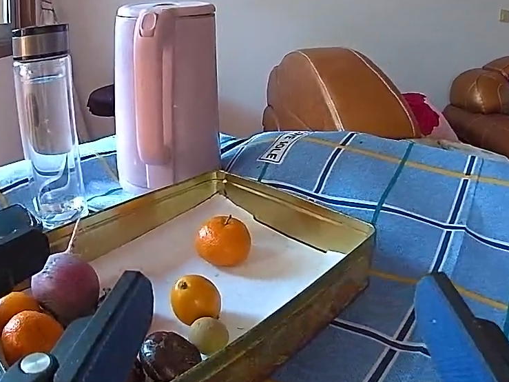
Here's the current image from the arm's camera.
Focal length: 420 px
(1) Someone behind the camera has a finger on the small orange fruit seen at <221, 238>. Should I tell them to slide it right or left to reach the smooth orange seen at <29, 332>?
Solution: left
(2) Sorting detections by x descending, would the smooth orange seen at <29, 332> come before or after an object sitting exactly at the image centre?
Solution: after
(3) Advising a photographer using on-camera flash on two matching objects: which risks being overexposed, the smooth orange seen at <29, 332> or the small orange fruit seen at <221, 238>?
Solution: the smooth orange
(4) If a robot cleared objects in order of distance from the camera, nearest first, would the smooth orange seen at <29, 332> be cleared before the small orange fruit seen at <221, 238>?
Solution: yes
